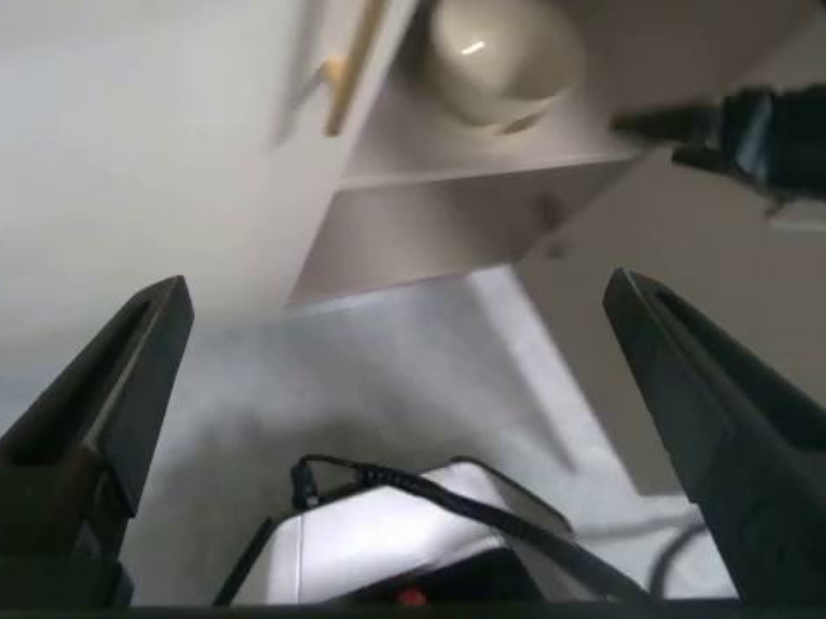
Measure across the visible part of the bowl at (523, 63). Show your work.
True size ~ 15.8 cm
Edges: (425, 63), (584, 63)
Size in the image = 584 - 425 = 159 px
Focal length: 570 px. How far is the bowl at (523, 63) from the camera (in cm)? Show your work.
Distance from the camera = focal length * true size / size in the image = 570 * 15.8 / 159 = 56.6 cm
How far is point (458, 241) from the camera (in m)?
0.867
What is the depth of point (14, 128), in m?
0.299
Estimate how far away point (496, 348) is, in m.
0.972
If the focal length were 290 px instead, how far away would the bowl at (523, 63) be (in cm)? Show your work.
Distance from the camera = focal length * true size / size in the image = 290 * 15.8 / 159 = 28.8 cm
